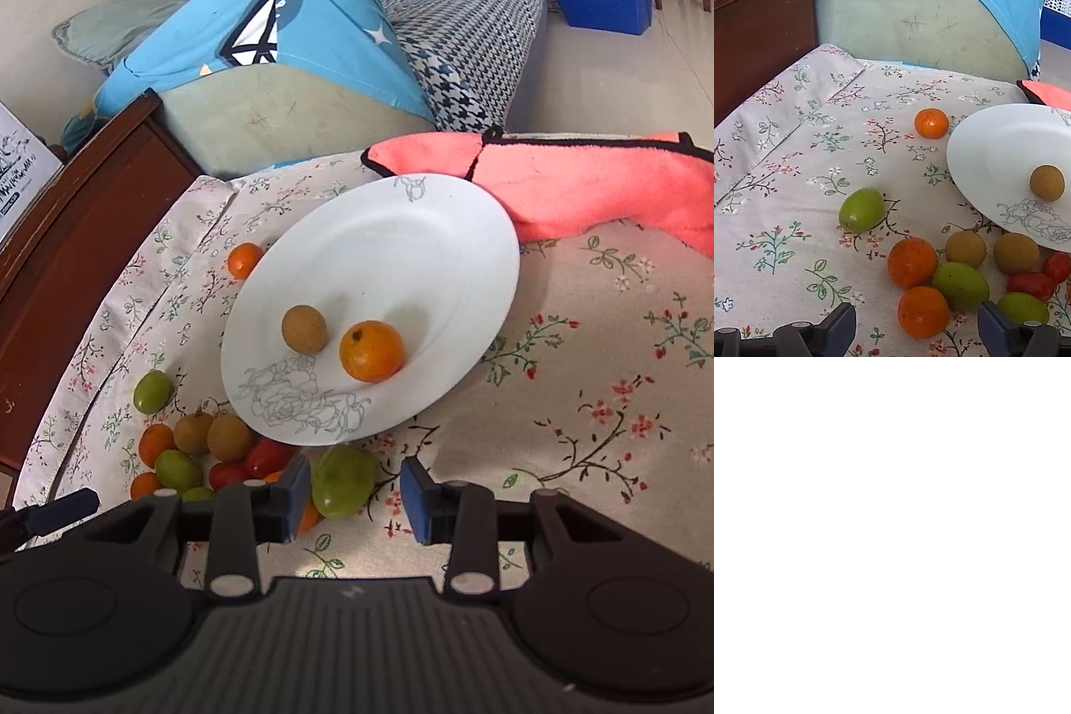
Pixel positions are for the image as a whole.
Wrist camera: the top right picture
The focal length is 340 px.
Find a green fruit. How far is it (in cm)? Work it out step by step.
Pixel: (861, 209)
Edge pixels: (842, 226), (882, 195)
Size in pixels = √((882 − 842)² + (226 − 195)²) = 51 px
Physical size ≈ 3.6 cm
Depth = focal length × physical size / size in pixels = 340 × 3.6 / 51 = 24.0 cm
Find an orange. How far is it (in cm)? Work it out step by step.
Pixel: (931, 122)
Edge pixels: (914, 124), (949, 124)
Size in pixels = 949 − 914 = 35 px
Physical size ≈ 3.4 cm
Depth = focal length × physical size / size in pixels = 340 × 3.4 / 35 = 33.0 cm
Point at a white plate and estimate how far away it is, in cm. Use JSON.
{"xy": [1009, 141], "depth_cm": 31.5}
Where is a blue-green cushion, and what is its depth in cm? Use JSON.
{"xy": [919, 5], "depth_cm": 37.9}
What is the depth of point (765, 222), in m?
0.244
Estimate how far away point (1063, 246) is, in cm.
22.1
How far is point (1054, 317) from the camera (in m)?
0.202
